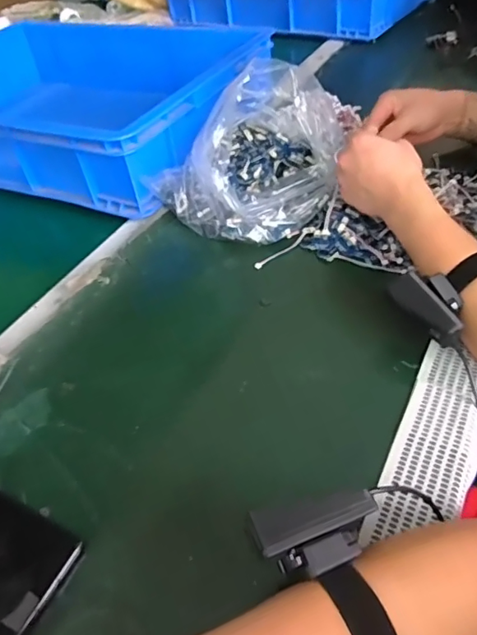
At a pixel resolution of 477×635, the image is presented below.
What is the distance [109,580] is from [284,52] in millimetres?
1200

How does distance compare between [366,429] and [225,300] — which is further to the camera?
[225,300]

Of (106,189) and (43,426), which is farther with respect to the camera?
(106,189)

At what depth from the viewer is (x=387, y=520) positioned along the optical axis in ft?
1.183

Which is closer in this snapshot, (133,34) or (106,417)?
(106,417)

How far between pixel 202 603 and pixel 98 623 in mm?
69

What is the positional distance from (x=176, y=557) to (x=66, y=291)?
0.308 m

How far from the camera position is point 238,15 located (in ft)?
3.876

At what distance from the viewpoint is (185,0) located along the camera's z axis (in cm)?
123.7

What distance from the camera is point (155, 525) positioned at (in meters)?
0.375

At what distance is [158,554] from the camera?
362mm

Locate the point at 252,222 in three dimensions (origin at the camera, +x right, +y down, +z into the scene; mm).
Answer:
(17, -112, 584)

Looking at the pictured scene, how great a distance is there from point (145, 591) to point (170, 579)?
0.018 metres

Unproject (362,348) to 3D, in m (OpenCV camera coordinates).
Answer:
(0.116, 0.029, 0.476)

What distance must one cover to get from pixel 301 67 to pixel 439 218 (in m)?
0.732

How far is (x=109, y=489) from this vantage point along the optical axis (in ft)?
1.298

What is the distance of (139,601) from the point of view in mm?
347

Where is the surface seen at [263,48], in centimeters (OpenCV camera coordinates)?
(4.0, -43.2, 78.5)

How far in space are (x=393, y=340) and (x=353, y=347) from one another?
0.040 meters

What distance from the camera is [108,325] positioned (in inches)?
20.45

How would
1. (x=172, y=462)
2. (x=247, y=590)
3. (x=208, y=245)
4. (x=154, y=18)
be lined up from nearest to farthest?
(x=247, y=590), (x=172, y=462), (x=208, y=245), (x=154, y=18)

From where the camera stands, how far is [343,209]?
0.591 metres

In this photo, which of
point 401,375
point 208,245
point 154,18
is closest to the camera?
point 401,375
